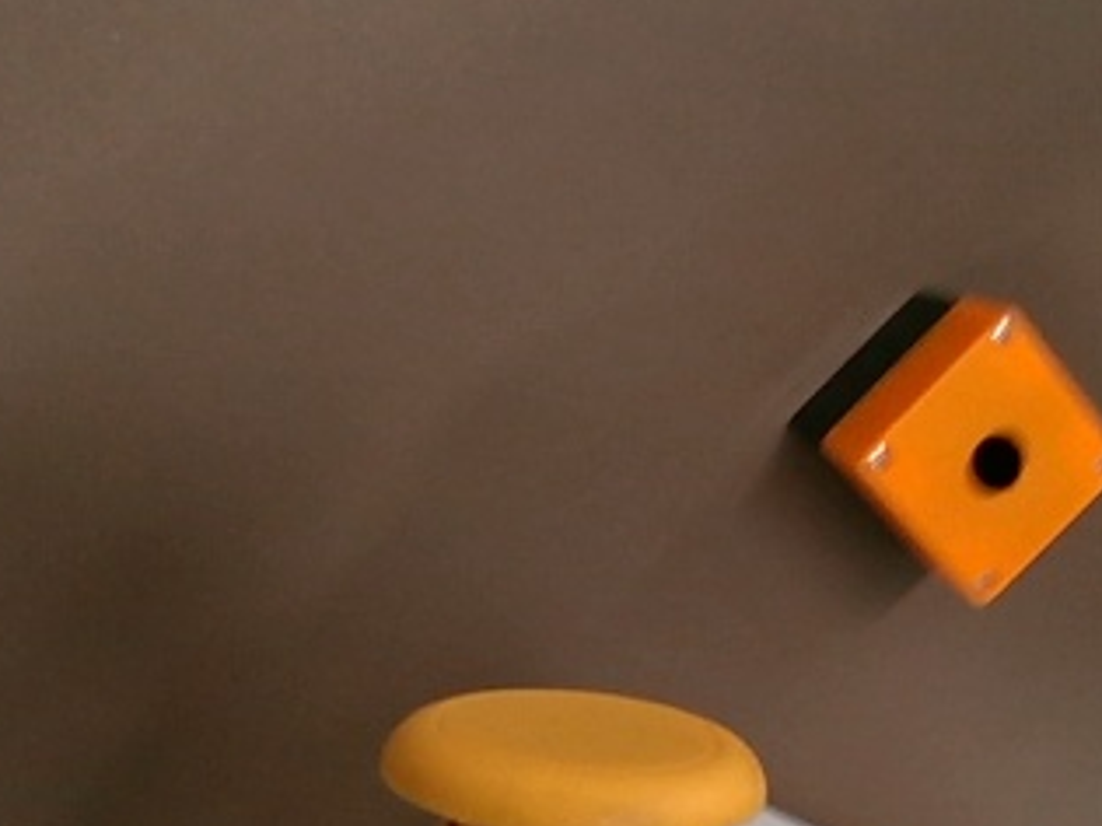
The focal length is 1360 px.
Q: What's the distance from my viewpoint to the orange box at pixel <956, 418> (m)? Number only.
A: 0.450
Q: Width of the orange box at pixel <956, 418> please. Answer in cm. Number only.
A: 9.7
